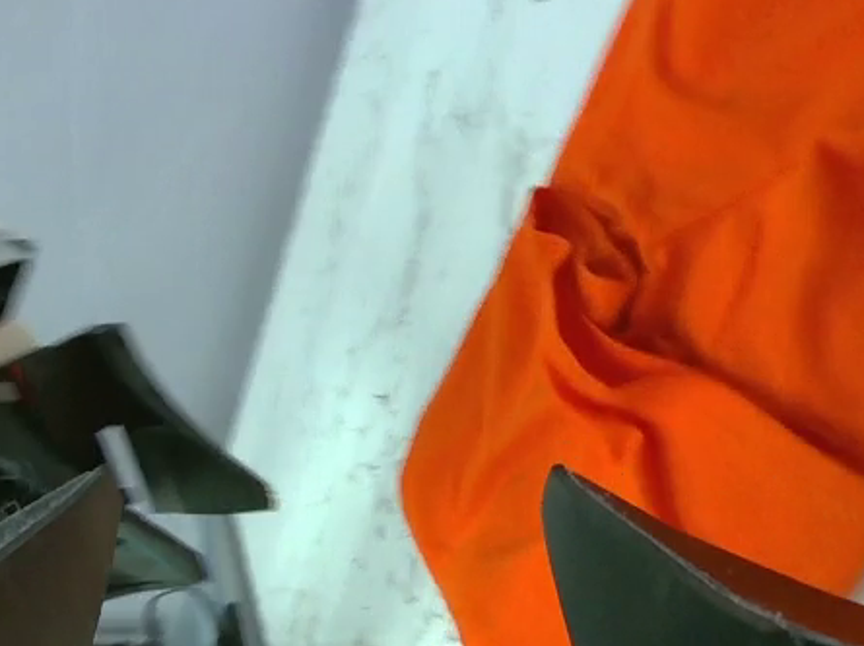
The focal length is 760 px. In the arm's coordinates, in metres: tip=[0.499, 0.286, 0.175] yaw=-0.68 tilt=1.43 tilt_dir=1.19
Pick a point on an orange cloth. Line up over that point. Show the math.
Orange cloth: pixel (719, 324)
Going straight down, the gripper lands at: (798, 540)
Gap right in the image ~ -0.008 m
Gap up in the image ~ 0.069 m
Image right, in the arm's axes = (cos(yaw), sin(yaw)) = (cos(-0.68), sin(-0.68)) = (0.778, -0.629)
Image up, in the arm's axes = (-sin(yaw), cos(yaw)) = (0.629, 0.778)
Move = gap right * image right + gap up * image up = -0.008 * (0.778, -0.629) + 0.069 * (0.629, 0.778) = (0.037, 0.059) m
New position = tip + move = (0.499, 0.286) + (0.037, 0.059) = (0.536, 0.345) m
Length of the move = sqrt(0.037**2 + 0.059**2) = 0.070 m
Lined up before the move (within 0.02 m)? 0.070 >= 0.02, so no
